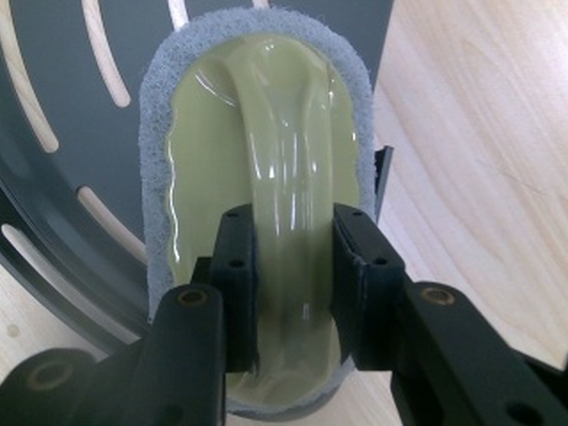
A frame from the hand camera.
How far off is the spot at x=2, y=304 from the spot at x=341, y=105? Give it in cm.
~18 cm

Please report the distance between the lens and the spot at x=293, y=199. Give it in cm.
~9 cm

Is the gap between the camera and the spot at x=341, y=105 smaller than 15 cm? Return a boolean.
True

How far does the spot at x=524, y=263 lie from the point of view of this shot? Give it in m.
~0.22 m

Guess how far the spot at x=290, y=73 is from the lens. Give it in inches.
~4 in

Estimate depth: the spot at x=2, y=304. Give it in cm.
~18 cm

